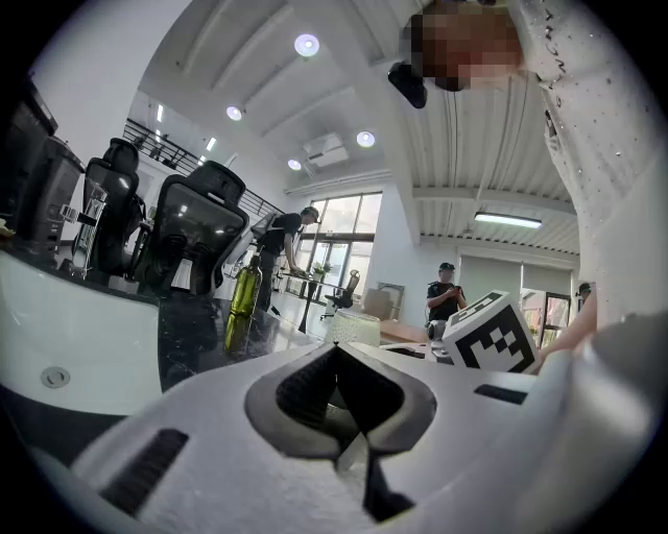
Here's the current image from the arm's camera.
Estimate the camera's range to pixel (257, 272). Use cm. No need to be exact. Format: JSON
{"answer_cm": 38}
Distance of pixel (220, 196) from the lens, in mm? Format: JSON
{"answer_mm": 658}
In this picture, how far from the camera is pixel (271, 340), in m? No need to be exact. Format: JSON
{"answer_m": 0.28}
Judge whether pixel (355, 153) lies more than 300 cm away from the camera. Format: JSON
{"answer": true}
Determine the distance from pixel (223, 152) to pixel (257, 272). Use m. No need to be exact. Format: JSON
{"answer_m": 6.12}
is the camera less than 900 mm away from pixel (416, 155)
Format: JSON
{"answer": false}
